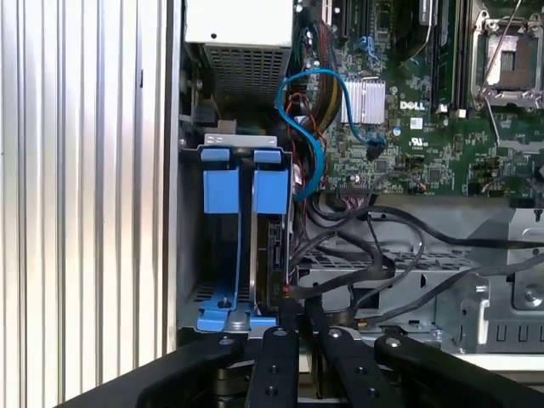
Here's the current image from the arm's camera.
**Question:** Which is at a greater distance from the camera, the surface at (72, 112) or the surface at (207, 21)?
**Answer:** The surface at (72, 112)

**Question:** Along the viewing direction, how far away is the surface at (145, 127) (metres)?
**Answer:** 0.351 m

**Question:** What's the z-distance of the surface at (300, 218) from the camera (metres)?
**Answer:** 0.339 m

